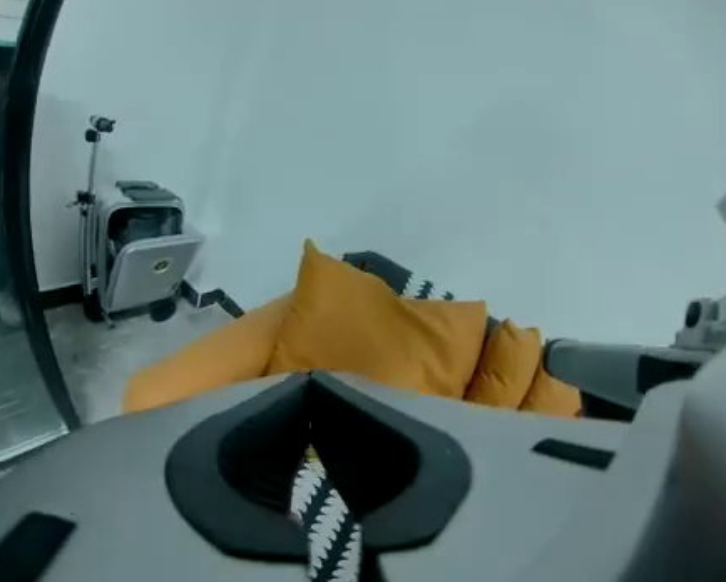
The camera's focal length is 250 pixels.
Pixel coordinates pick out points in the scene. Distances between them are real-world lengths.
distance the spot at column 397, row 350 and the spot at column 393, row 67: 82.4 cm
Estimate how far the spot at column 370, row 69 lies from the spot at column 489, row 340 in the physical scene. 87.1 cm
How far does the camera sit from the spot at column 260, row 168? 85.2 cm
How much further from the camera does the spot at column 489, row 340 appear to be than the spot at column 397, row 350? 8.9 cm
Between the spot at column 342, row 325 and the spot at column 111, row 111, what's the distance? 101.5 cm
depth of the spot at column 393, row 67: 62.7 cm
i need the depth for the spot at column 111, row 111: 44.1 cm
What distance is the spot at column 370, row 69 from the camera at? 64.4 cm
